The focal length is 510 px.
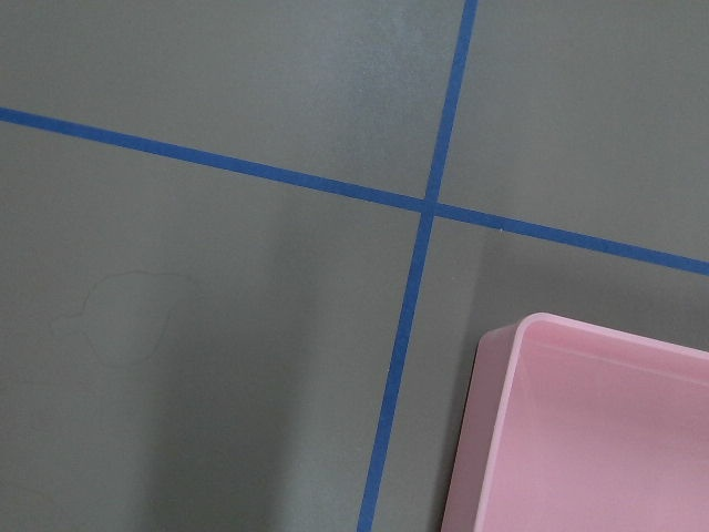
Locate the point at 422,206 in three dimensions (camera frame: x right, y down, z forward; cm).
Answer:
(5.0, -4.3, 38.5)

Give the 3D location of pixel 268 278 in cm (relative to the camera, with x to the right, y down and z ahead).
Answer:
(-6.4, 1.1, 37.5)

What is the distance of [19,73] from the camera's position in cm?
38.7

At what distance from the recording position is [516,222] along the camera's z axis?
1.267 feet

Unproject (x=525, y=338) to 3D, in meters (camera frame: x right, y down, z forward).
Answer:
(0.123, 0.054, 0.371)

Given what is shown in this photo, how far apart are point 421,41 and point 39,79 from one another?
0.964 feet

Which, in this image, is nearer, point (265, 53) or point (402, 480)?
point (402, 480)

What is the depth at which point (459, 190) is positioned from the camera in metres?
0.388

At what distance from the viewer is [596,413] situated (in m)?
0.369

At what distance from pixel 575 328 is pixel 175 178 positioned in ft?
0.954

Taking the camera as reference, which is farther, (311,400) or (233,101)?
(233,101)

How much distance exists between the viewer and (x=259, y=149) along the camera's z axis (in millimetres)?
386

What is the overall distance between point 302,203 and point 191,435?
18.4 centimetres

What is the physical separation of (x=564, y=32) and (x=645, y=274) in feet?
0.654

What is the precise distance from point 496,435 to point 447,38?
0.977 feet

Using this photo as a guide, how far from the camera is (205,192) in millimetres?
381

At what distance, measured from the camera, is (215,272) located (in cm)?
37.5

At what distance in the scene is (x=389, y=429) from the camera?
0.365 meters

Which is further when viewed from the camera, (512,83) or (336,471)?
(512,83)

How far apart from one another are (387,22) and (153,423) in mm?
348

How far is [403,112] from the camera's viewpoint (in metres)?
0.393
